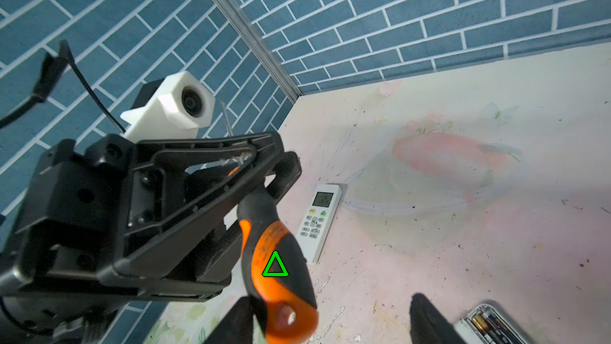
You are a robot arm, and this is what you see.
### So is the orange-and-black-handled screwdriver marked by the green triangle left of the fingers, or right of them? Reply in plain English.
Left, I think.

